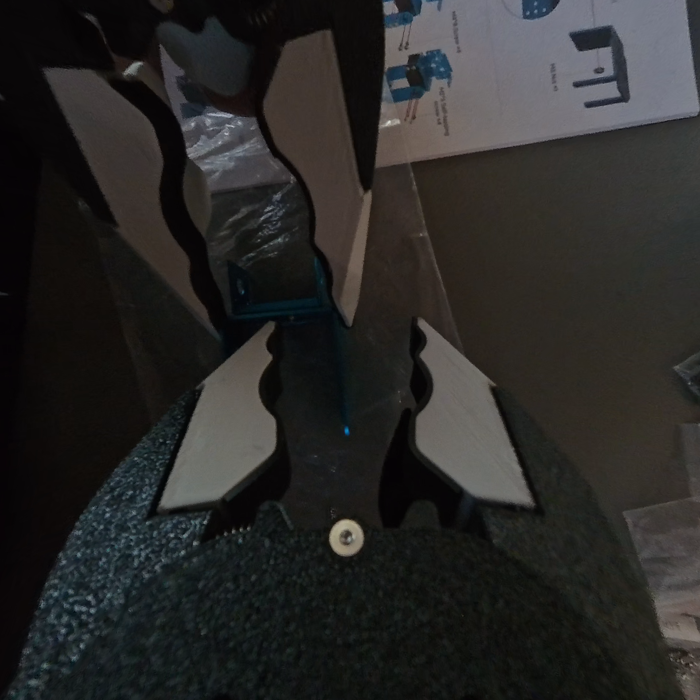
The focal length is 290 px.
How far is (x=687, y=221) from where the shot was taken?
0.156m

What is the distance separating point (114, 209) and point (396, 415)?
5.80 inches

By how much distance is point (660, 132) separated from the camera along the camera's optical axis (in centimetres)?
15.5

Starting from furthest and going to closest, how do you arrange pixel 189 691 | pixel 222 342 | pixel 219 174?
pixel 219 174, pixel 222 342, pixel 189 691

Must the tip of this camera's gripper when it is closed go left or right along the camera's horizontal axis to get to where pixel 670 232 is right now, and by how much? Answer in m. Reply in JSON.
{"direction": "right", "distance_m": 0.171}

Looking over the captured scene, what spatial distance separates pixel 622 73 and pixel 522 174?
0.073 meters

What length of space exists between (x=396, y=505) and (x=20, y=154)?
28.3cm

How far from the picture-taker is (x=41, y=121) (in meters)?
0.083

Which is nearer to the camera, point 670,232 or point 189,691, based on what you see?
point 189,691

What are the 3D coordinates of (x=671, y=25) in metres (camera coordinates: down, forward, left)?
(-0.170, 0.154, -0.168)

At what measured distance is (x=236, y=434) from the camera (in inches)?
2.98

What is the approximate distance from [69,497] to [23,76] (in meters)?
0.193

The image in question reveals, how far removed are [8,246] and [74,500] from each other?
0.143 m

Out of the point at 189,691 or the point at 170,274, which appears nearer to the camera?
the point at 189,691

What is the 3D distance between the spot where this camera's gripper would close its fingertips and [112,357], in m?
0.134

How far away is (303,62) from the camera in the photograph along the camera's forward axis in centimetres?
7.9

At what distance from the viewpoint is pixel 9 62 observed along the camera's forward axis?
0.075 m

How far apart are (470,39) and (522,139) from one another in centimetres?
6.0

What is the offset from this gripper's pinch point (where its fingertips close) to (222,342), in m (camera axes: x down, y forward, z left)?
(0.011, -0.014, 0.059)

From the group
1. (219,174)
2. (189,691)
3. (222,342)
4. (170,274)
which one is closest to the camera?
(189,691)

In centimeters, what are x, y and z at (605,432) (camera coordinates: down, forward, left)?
(4.5, 15.9, -13.8)

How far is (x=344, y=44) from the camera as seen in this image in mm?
77

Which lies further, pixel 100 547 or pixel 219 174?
pixel 219 174

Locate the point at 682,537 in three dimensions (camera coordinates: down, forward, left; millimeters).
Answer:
(100, 156, -177)

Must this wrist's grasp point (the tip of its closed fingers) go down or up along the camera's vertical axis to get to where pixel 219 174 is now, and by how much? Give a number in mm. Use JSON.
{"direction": "up", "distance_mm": 81}

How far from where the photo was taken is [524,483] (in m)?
0.064

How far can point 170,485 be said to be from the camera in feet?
0.210
